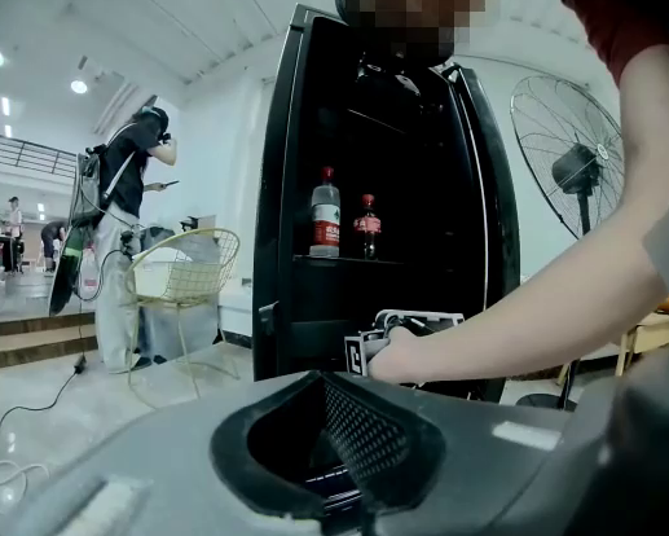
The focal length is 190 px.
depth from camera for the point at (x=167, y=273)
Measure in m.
0.55 metres

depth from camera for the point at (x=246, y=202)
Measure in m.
1.51 metres

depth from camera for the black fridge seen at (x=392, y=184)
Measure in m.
0.44 metres

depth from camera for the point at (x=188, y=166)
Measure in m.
1.50 metres

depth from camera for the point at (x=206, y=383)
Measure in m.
0.74 metres

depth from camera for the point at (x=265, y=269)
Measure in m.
0.17 metres

